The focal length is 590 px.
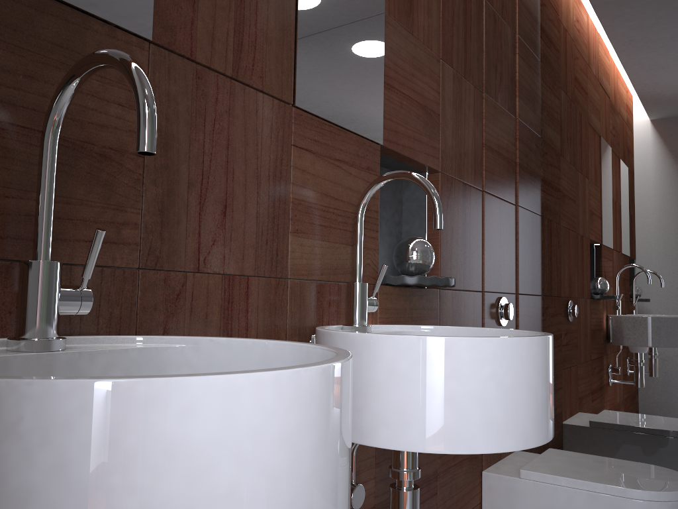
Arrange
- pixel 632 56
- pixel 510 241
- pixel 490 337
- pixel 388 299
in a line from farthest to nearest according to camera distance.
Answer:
pixel 632 56 > pixel 510 241 > pixel 388 299 > pixel 490 337

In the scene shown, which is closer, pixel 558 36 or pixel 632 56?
pixel 632 56

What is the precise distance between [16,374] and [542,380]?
28.4 inches

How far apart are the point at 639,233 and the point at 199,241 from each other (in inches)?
71.6

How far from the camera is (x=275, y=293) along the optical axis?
1026 mm

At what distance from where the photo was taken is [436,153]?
1.59 metres

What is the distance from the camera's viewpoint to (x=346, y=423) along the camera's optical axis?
19.2 inches

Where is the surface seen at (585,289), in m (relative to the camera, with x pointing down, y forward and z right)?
(0.13, 2.24, 0.94)

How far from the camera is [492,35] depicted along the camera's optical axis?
1958 mm

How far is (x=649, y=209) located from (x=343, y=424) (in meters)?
2.02

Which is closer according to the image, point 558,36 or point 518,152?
point 518,152

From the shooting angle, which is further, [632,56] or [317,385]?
[632,56]

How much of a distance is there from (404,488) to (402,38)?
40.4 inches

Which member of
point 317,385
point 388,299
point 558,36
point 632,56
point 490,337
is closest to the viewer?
point 317,385

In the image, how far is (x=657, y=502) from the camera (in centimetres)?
153

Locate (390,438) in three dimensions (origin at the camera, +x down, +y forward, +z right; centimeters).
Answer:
(27, 86, 7)

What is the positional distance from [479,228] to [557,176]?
2.32 feet

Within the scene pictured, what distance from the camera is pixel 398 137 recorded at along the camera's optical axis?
55.6 inches

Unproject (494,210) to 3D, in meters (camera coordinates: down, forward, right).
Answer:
(-0.14, 1.92, 0.51)

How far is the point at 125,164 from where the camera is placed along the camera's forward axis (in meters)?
0.78

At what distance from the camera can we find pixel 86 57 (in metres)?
0.60

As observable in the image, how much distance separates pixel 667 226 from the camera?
2096 mm

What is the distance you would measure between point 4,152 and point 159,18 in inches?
12.1
